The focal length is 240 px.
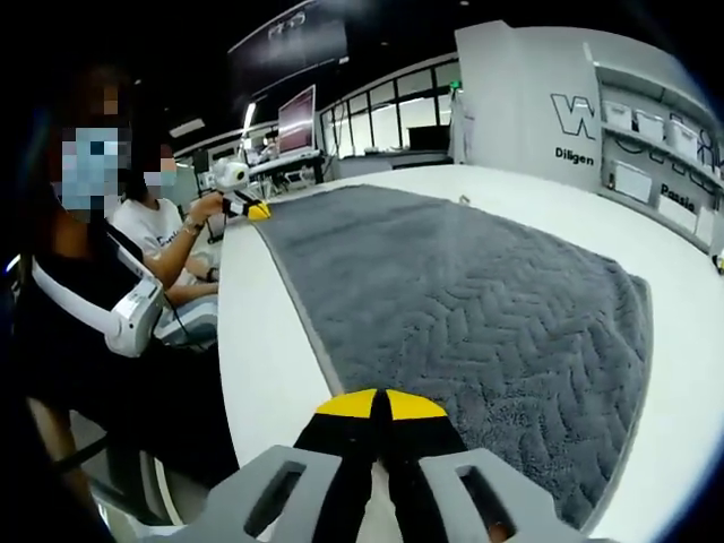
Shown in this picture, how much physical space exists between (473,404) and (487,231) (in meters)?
0.247

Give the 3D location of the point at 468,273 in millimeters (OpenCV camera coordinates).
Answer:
(88, -8, 212)

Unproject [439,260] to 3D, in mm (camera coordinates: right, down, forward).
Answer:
(66, -21, 238)

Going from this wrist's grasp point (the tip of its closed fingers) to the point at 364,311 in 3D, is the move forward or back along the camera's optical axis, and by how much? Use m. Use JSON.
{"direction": "forward", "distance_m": 0.056}

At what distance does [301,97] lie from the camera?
2.074ft

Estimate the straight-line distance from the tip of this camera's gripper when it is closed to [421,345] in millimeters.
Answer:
30

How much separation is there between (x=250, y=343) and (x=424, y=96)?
15.261ft

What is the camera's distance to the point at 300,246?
313 millimetres

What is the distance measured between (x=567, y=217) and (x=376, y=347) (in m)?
0.457

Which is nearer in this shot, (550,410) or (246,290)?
(550,410)

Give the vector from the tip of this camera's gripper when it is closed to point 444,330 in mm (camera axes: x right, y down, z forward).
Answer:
(35, -22, 28)

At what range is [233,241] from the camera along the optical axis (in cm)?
39.0

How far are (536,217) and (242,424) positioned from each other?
0.477 metres

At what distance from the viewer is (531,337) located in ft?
0.448

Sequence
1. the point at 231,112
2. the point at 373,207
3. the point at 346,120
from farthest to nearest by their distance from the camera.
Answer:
the point at 346,120 → the point at 231,112 → the point at 373,207

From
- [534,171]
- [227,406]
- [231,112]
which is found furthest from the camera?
[231,112]

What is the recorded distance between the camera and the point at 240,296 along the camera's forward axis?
22.1cm

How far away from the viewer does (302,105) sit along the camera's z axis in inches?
25.26

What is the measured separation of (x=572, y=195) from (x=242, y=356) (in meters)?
0.902

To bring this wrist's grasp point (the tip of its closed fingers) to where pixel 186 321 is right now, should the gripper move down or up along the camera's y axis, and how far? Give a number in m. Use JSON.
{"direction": "down", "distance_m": 0.053}

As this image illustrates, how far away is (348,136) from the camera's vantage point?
5473 millimetres

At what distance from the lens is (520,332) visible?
143 millimetres

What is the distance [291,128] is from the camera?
74.5 centimetres

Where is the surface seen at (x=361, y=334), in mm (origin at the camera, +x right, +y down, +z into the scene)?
(-9, 36, 162)

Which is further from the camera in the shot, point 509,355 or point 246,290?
point 246,290

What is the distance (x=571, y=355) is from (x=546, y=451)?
0.242 ft
